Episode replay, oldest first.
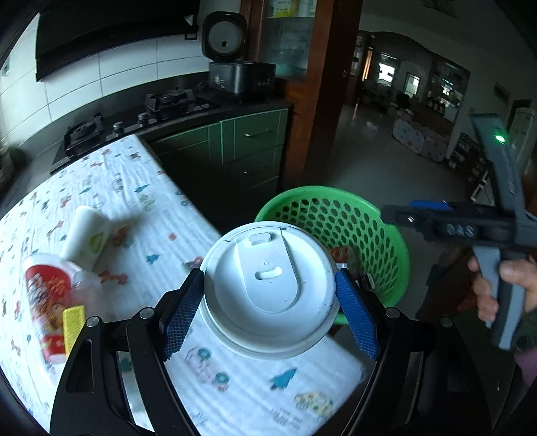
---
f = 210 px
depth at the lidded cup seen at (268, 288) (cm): 11
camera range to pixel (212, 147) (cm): 80
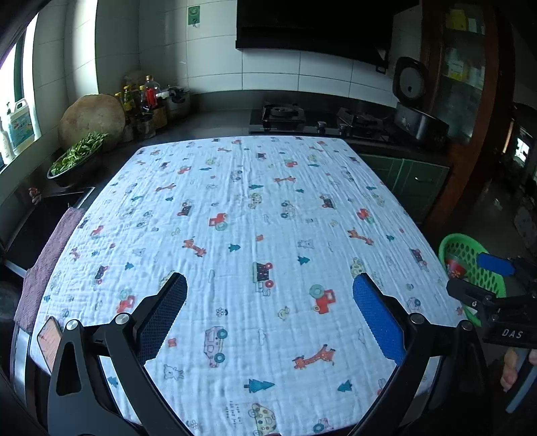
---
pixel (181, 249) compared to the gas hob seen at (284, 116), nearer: pixel (181, 249)
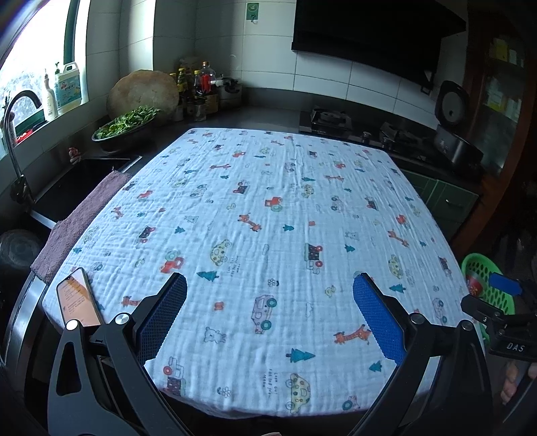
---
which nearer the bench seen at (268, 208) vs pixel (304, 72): bench seen at (268, 208)
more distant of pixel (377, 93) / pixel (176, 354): pixel (377, 93)
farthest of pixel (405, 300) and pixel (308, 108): pixel (308, 108)
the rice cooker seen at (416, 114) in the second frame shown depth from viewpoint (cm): 76
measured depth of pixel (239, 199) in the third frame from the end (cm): 114
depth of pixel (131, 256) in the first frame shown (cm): 24
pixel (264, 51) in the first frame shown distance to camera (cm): 95
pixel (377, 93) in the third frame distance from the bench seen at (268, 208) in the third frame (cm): 117
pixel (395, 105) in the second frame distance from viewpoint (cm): 109
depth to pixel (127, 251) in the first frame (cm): 24
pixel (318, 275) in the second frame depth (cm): 29
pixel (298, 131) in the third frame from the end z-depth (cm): 105
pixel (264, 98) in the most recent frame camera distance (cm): 113
